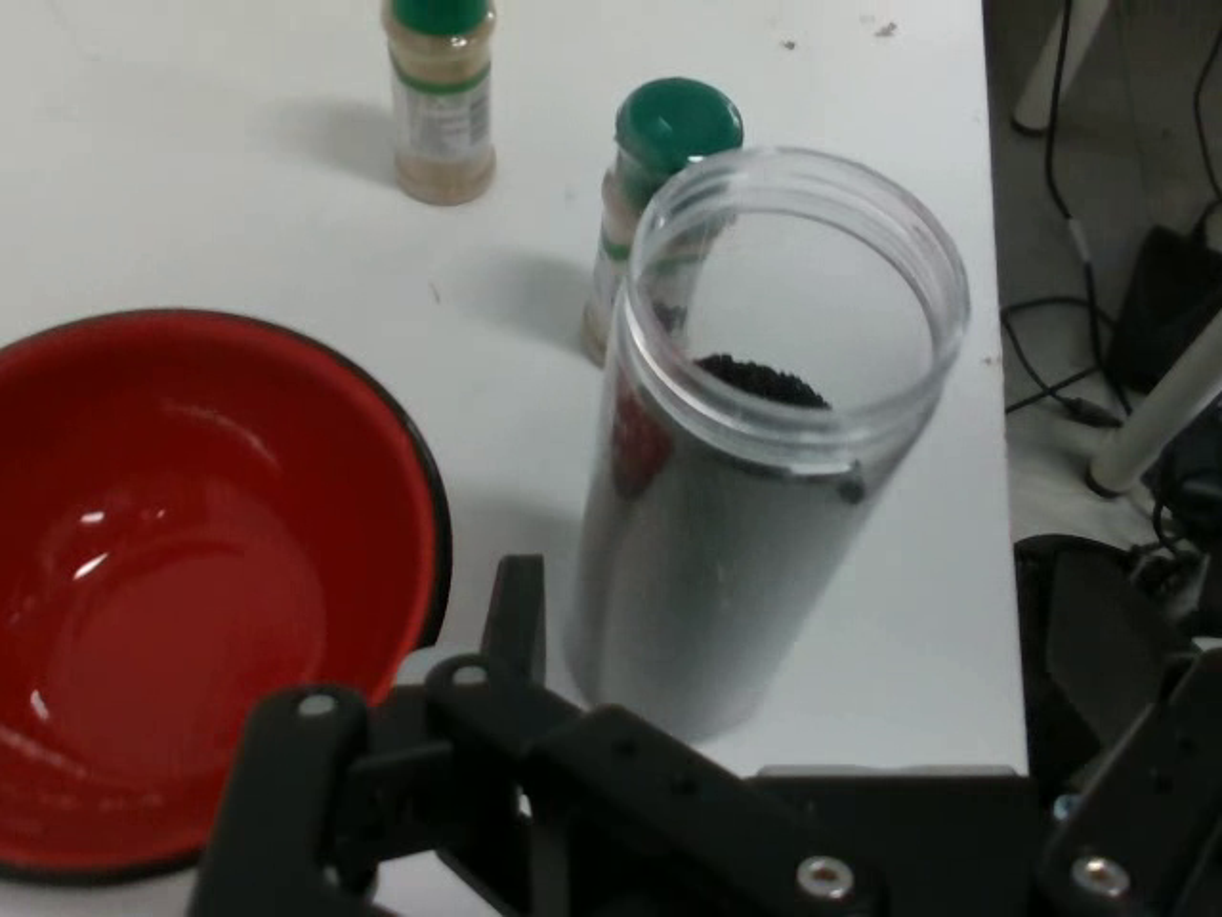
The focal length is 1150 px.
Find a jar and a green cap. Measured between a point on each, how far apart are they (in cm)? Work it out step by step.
Jar: pixel (440, 39), depth: about 37.7 cm
Green cap: pixel (673, 123), depth: about 33.0 cm
Gap in the image plane: about 8.3 cm
Depth gap = 37.7 - 33.0 = 4.7 cm
Total distance = sqrt(gap in the image plane^2 + depth gap^2) = sqrt(8.3^2 + 4.7^2) = 9.5 cm
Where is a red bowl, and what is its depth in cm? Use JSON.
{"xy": [226, 516], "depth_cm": 35.4}
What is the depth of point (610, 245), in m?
0.365
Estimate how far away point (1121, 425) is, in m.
1.094
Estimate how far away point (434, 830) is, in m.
0.133
